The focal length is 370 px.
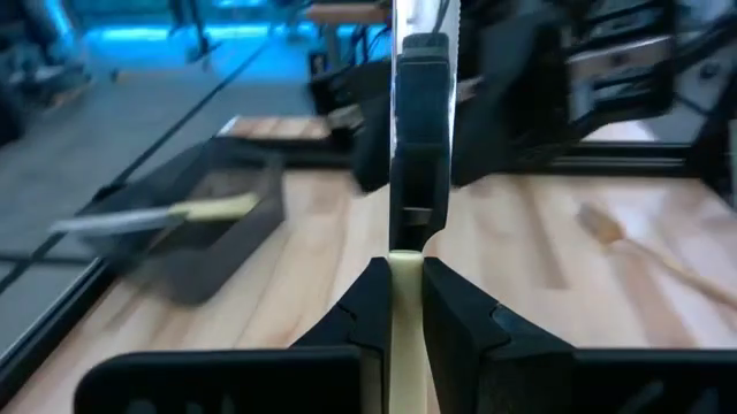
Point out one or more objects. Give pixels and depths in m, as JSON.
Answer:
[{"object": "knife", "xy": [422, 104], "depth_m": 0.095}]

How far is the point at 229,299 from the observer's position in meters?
0.382

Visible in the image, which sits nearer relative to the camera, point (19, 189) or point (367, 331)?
point (367, 331)

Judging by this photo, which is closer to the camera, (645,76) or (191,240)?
(645,76)

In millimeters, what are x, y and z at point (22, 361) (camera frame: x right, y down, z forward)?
(-302, 131, 320)

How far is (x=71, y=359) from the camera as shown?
1.099 feet

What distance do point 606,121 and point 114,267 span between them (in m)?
0.442

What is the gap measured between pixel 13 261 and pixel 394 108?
2.233 meters

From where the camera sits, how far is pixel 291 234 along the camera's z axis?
1.502 feet

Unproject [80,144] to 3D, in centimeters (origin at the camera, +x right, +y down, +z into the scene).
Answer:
(-199.4, -45.2, 252.0)

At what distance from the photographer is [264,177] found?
467mm

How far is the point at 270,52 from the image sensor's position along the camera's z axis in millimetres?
3784

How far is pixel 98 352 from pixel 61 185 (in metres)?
2.353

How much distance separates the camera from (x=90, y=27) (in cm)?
402.7

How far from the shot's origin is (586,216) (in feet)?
1.493

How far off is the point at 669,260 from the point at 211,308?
48.2 cm

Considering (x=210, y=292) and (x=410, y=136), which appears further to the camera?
(x=210, y=292)

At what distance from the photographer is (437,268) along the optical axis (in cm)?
9.7
